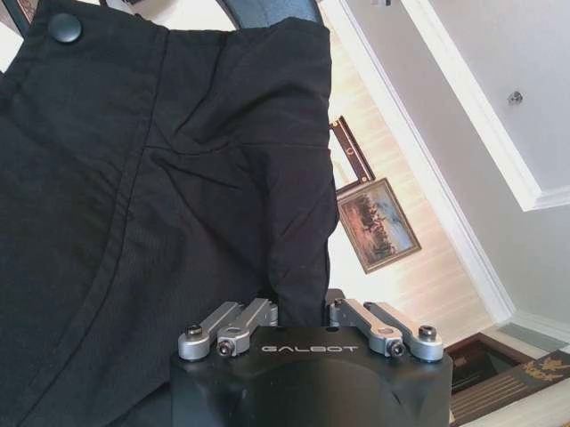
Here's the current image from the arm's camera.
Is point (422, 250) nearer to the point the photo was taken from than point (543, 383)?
No.
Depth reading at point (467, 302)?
Roughly 3.44 m.
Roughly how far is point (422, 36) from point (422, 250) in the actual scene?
Roughly 1.97 m.
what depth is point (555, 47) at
Roughly 1.85 m.
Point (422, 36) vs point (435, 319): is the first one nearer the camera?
Yes.
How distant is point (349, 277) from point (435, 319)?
Roughly 0.94 m.
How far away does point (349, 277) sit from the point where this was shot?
Roughly 3.57 m.
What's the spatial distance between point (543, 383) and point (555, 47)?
Roughly 2.03 m.
